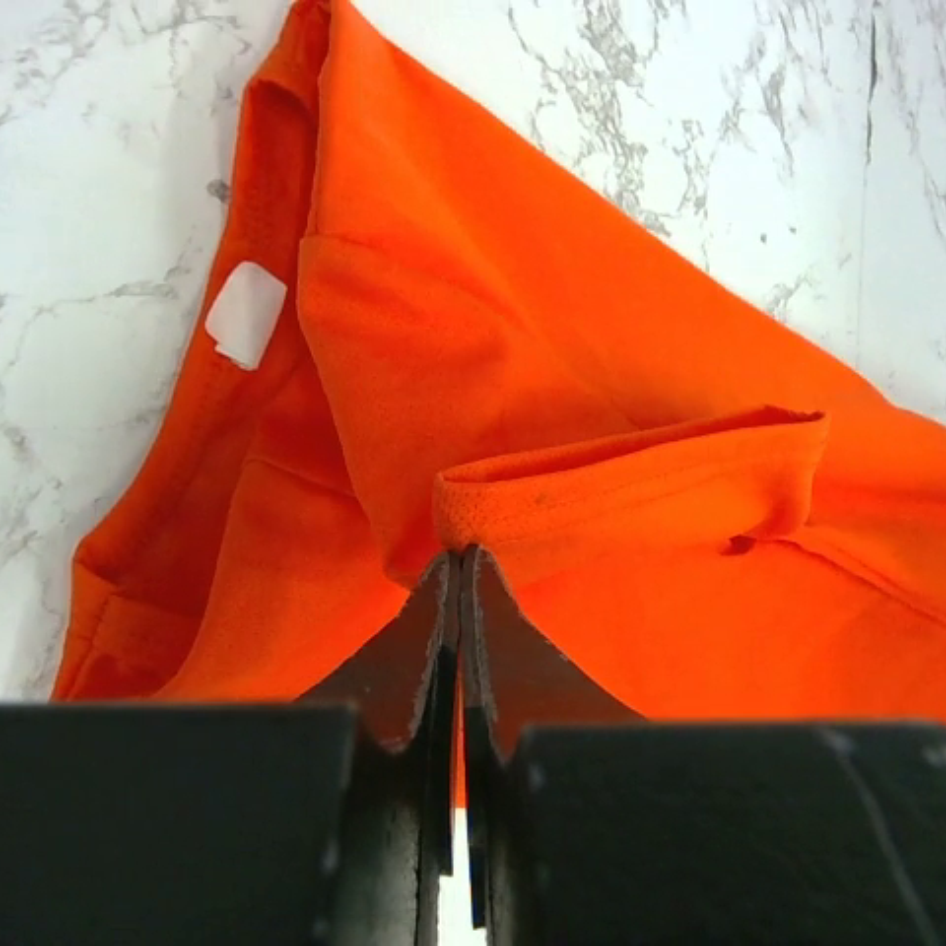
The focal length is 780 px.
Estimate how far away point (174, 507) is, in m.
0.20
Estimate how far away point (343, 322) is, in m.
0.21
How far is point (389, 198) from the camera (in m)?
0.22
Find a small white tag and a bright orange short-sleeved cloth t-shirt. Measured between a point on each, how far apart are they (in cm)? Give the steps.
Small white tag: pixel (245, 310), depth ≈ 21.1 cm
Bright orange short-sleeved cloth t-shirt: pixel (464, 359), depth ≈ 22.6 cm
Difference in the image plane ≈ 6.1 cm
Depth difference = 22.6 − 21.1 = 1.5 cm
Total distance = √(difference in the image plane² + depth difference²) = √(6.1² + 1.5²) = 6.3 cm
